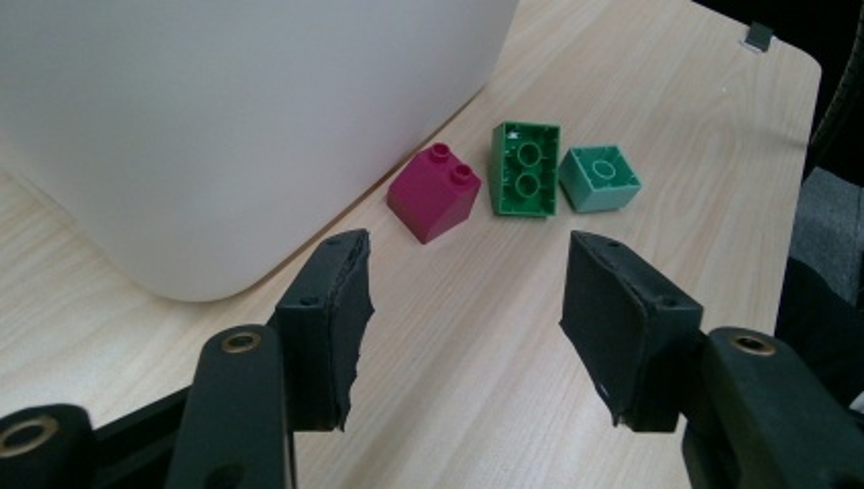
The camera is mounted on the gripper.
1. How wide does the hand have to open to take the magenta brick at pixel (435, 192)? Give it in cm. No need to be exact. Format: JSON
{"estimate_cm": 4}
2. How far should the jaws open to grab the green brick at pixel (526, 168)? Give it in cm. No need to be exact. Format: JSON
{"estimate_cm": 3}
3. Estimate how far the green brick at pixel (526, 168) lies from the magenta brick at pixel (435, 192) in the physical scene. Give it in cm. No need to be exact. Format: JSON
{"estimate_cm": 6}
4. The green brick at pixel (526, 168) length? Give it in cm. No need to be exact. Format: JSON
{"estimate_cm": 5}
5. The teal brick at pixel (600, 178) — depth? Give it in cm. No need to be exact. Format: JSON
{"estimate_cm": 24}
